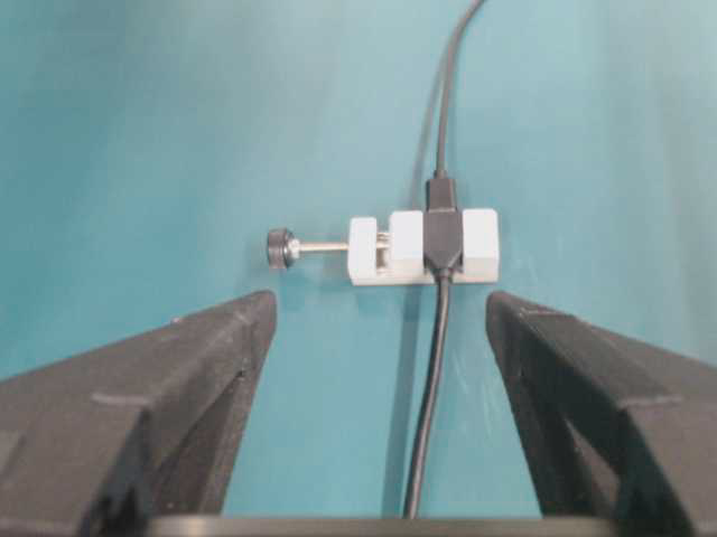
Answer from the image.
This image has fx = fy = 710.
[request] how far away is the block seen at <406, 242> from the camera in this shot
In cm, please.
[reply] 30.1
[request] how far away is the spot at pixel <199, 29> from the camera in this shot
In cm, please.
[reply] 44.2
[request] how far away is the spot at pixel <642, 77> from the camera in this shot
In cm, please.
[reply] 37.5
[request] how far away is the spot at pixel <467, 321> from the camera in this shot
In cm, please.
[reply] 31.2
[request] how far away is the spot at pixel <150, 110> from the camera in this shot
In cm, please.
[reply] 40.9
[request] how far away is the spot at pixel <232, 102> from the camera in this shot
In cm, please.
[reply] 40.4
